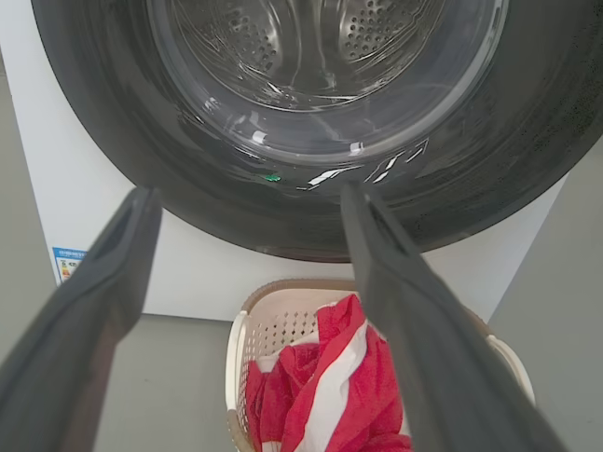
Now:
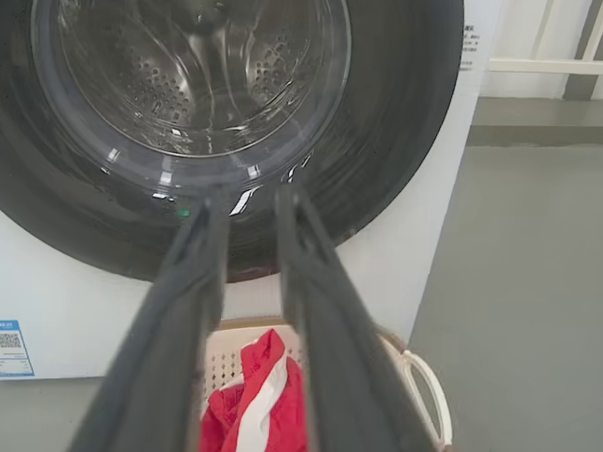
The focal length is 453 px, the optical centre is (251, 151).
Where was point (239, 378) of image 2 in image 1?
[312, 337]
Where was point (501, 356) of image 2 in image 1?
[578, 352]
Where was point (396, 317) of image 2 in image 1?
[481, 299]
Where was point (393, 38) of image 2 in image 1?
[538, 3]
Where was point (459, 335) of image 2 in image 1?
[535, 324]
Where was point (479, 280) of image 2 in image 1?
[560, 271]
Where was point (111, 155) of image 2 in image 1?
[207, 103]
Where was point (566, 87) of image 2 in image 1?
out of view
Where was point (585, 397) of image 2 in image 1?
out of view
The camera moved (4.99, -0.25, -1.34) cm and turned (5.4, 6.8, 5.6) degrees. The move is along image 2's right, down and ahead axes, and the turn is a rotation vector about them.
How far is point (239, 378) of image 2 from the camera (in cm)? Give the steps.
In image 1: (312, 337)
Lens distortion: small
Corrected for the turn = (312, 337) rotated by (-5.4, -6.8, -5.6) degrees = (280, 382)
Disparity in x = 280 − 239 = 41 px
Pixels from centre = 280 − 251 = 29 px
Depth = (focal length × move right − pixels from centre × move ahead) ÷ disparity = (453 × 4.99 − 29 × (-1.34)) ÷ 41 = (2260.47 − (-38.86)) ÷ 41 = 2299.33 ÷ 41 = 56.1 cm
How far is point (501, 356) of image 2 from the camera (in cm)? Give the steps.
In image 1: (578, 352)
Lens distortion: too large to triangulate
Depth by eye ≈ 73.1 cm
